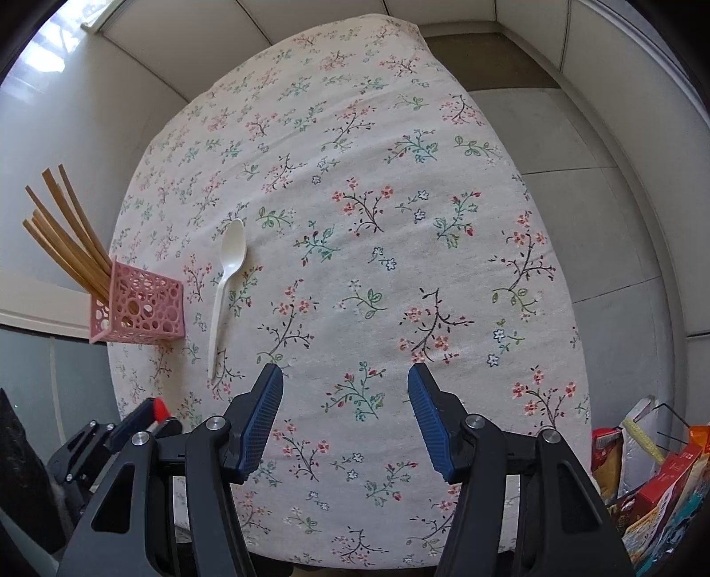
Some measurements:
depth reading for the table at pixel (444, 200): 19.9 centimeters
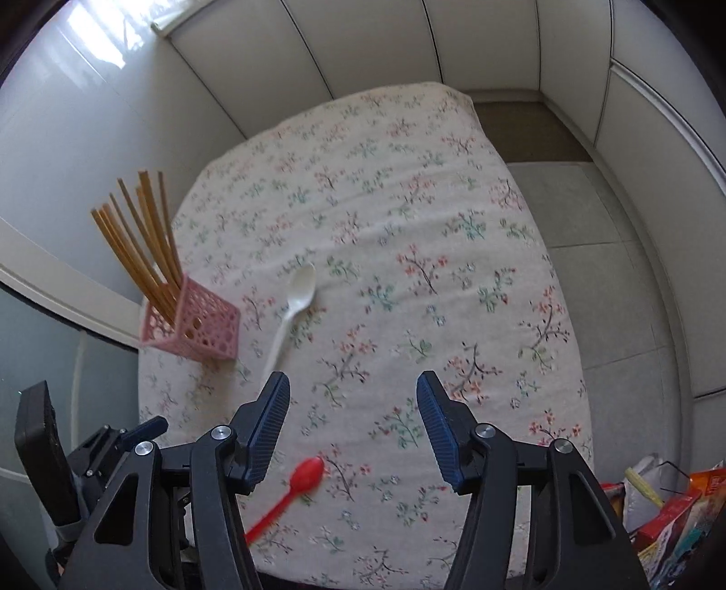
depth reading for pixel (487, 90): 73.3 centimeters
